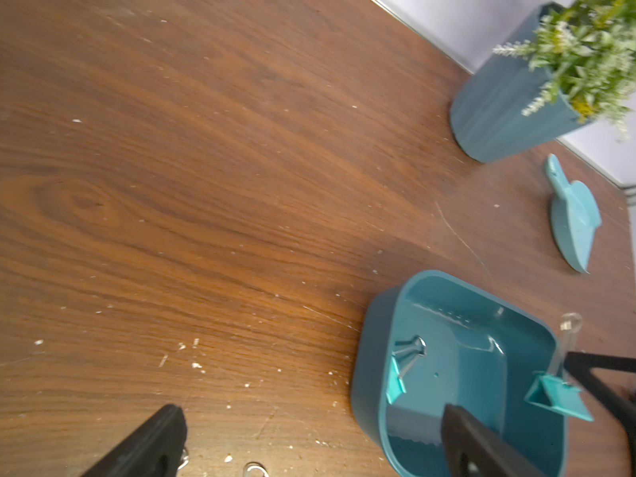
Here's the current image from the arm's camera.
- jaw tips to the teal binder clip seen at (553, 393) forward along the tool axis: 8.9 centimeters.
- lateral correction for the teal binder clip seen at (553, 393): Right.
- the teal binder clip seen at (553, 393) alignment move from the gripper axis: Right 20.6 centimeters / down 11.0 centimeters.
